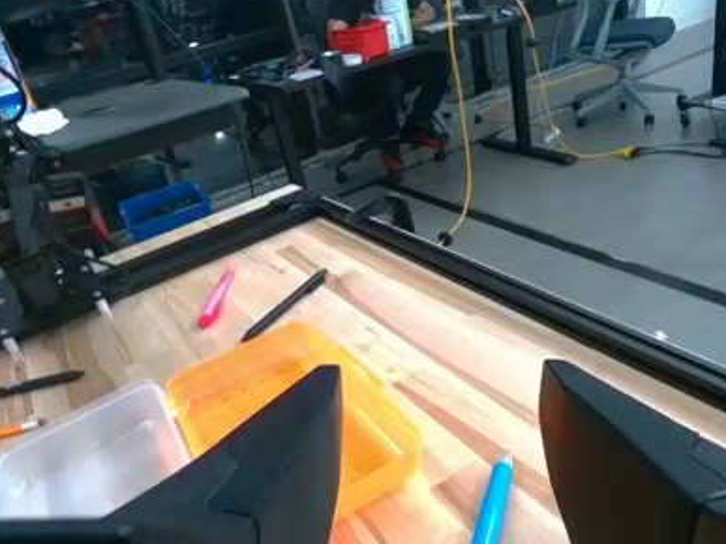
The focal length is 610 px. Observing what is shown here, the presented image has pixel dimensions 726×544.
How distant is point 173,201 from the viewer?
3.441 metres

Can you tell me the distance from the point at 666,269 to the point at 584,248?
34.4 cm

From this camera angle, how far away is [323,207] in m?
0.865

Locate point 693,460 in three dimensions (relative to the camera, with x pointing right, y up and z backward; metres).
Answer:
(0.037, -0.021, -0.065)

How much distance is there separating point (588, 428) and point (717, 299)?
2.181 m

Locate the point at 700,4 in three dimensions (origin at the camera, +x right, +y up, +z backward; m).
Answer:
(2.549, 2.017, -4.500)

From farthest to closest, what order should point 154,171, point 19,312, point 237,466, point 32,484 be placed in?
1. point 154,171
2. point 19,312
3. point 32,484
4. point 237,466

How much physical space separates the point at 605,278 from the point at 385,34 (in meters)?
1.393

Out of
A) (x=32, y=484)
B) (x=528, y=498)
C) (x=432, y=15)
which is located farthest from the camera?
(x=432, y=15)

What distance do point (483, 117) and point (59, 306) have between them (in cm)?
362.3

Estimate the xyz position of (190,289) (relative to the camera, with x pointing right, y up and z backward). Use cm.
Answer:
(-21.0, -2.2, -74.6)

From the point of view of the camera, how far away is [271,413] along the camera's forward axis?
0.271 ft

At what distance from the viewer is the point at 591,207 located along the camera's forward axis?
2.750m

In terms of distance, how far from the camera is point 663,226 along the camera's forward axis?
8.073 feet

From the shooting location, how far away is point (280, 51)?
3.815m

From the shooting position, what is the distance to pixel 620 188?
2.869 m

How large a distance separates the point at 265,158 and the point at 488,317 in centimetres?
335.8

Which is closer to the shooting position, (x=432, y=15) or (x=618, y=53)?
(x=432, y=15)

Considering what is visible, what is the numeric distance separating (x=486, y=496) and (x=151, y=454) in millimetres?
269

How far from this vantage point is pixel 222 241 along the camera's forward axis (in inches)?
33.16

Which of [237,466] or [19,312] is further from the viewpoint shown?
[19,312]

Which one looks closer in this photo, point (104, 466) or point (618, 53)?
point (104, 466)

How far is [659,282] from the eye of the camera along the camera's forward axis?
210.5 cm
